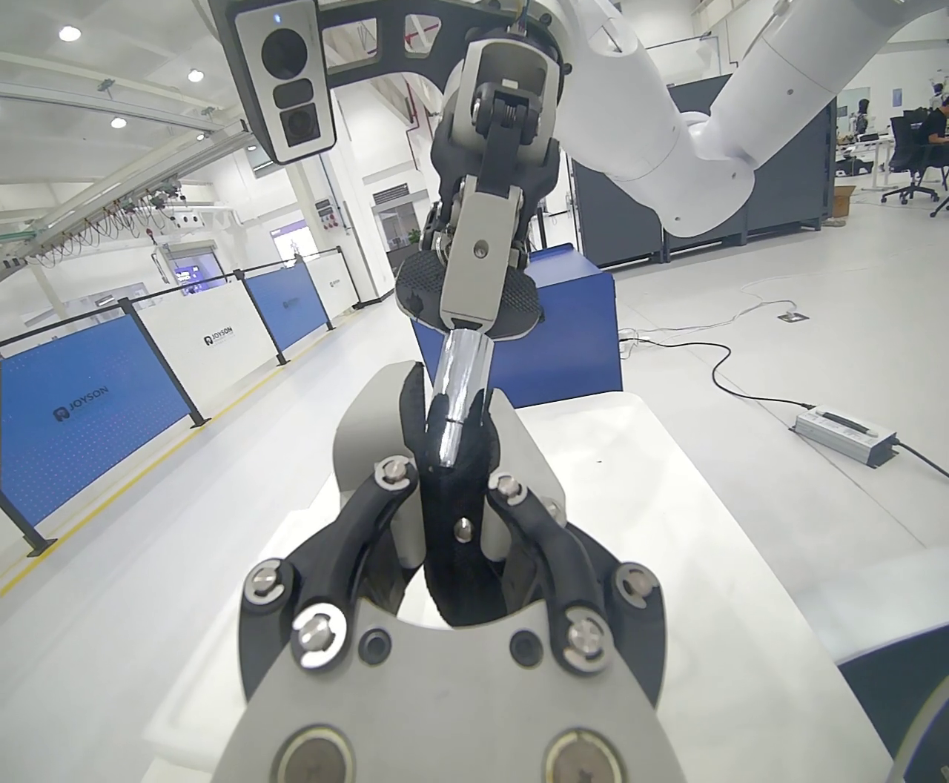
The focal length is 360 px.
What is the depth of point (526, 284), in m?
0.150
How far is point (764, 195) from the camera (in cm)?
322.1
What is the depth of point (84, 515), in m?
2.163
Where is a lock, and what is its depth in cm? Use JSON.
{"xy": [464, 362], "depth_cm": 12.5}
